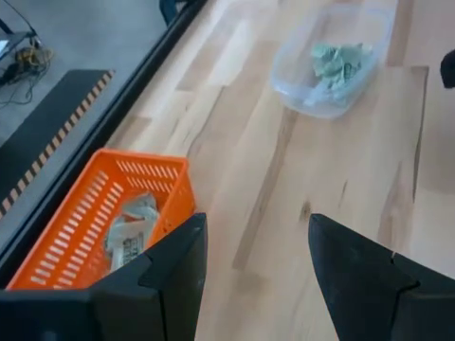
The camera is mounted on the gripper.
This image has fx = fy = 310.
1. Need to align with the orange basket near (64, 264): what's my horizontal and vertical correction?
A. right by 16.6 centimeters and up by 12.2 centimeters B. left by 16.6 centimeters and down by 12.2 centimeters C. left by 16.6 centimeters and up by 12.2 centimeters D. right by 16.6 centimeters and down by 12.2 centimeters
B. left by 16.6 centimeters and down by 12.2 centimeters
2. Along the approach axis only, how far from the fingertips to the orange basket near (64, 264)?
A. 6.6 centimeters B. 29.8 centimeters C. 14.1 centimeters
C. 14.1 centimeters
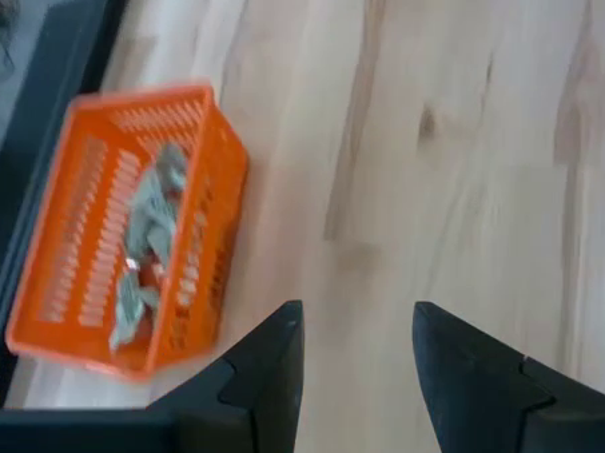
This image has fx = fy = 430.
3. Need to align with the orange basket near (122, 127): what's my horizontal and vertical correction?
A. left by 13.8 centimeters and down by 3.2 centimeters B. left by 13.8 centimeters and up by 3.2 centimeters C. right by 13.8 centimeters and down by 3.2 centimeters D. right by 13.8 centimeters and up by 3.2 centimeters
B. left by 13.8 centimeters and up by 3.2 centimeters
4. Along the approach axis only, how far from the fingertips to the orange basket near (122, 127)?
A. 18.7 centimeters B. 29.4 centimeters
A. 18.7 centimeters
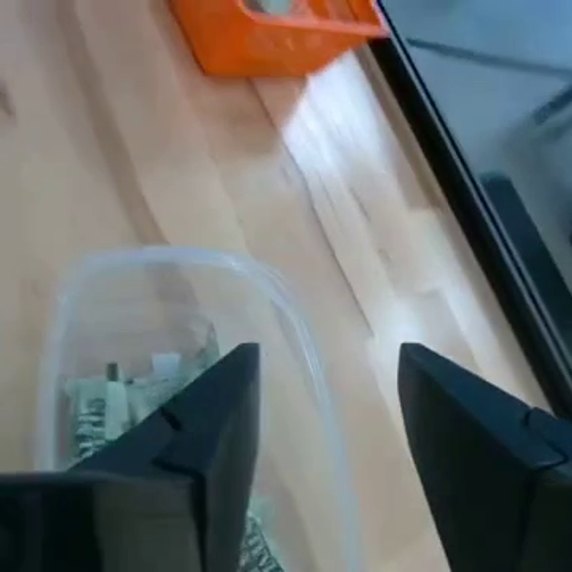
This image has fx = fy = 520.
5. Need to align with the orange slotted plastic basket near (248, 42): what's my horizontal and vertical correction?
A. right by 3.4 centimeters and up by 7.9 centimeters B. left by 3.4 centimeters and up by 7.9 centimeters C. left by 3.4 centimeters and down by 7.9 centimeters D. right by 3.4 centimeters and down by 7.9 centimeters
B. left by 3.4 centimeters and up by 7.9 centimeters
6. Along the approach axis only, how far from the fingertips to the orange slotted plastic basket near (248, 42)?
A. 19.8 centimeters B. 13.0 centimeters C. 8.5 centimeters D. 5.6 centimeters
A. 19.8 centimeters
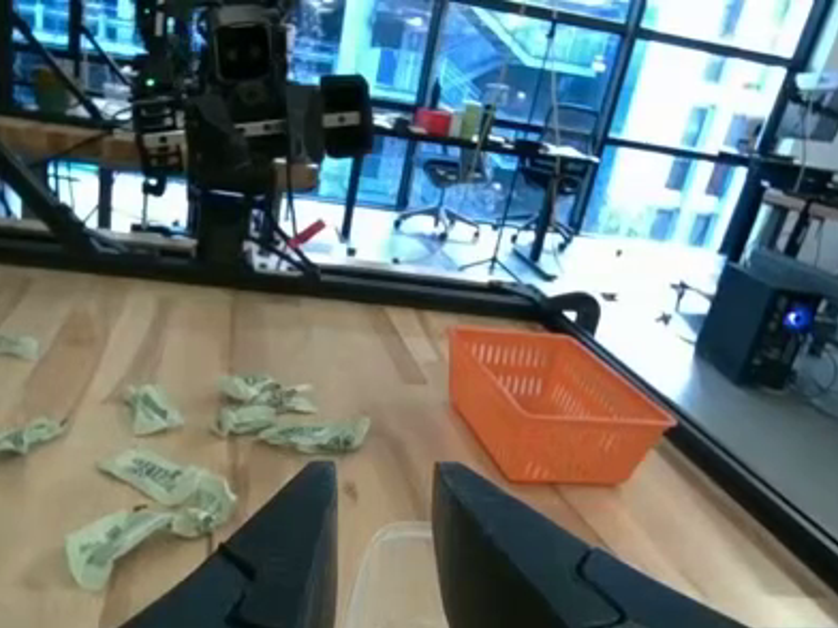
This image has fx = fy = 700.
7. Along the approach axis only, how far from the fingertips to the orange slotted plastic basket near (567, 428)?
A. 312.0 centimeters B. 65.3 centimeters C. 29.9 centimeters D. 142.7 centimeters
C. 29.9 centimeters
